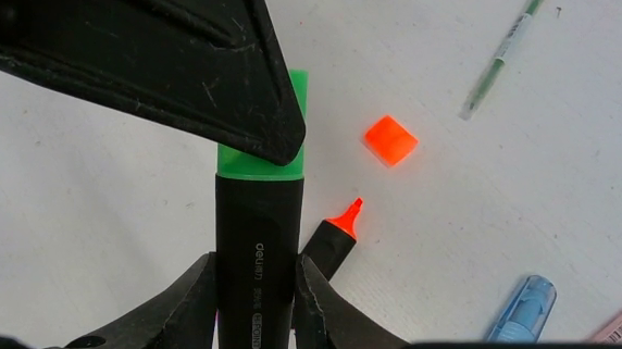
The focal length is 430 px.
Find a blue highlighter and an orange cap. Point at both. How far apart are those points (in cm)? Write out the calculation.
Blue highlighter: pixel (521, 322), depth ≈ 26.2 cm
Orange cap: pixel (388, 139), depth ≈ 30.6 cm
Offset across the image ≈ 14.1 cm
Depth offset = 30.6 − 26.2 = 4.4 cm
Total distance = √(offset across the image² + depth offset²) = √(14.1² + 4.4²) = 14.8 cm
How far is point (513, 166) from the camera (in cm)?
30.3
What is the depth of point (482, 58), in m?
0.330
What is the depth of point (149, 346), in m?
0.072
